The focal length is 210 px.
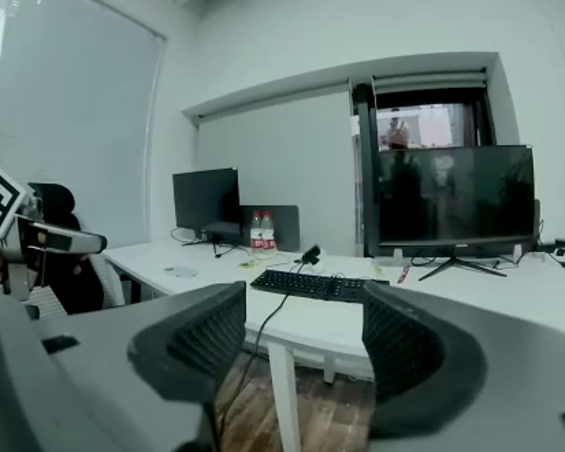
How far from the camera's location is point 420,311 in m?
0.07

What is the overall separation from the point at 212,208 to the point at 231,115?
29.33 inches

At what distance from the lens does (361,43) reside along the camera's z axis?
76.8 cm

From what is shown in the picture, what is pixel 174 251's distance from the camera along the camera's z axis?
1.15 metres

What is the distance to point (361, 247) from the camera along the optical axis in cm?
114.9

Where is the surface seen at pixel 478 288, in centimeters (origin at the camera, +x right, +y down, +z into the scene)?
(58.3, 22.4, 48.0)

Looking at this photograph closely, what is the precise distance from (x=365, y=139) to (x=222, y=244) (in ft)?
3.53

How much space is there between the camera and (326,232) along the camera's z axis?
119.2cm

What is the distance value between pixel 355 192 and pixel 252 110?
2.957 feet

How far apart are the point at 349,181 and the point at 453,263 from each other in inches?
25.81

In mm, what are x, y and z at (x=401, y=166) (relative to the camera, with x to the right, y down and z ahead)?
(418, -197, 630)

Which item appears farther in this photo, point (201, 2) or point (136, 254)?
point (201, 2)

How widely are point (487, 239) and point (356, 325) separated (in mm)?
573

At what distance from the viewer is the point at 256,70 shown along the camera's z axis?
107.8 cm

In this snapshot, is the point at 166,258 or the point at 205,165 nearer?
the point at 166,258

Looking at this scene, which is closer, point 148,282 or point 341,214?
point 148,282

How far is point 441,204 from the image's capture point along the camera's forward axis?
59.5 centimetres

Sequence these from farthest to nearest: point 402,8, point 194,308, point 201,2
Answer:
point 201,2, point 402,8, point 194,308

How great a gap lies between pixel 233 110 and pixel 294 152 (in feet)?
2.05

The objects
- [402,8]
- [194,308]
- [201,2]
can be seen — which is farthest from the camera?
[201,2]

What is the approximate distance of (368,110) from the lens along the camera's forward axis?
103.6cm

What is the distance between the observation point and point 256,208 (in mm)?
1126

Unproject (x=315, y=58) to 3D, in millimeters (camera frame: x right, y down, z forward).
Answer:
(167, -924, 899)
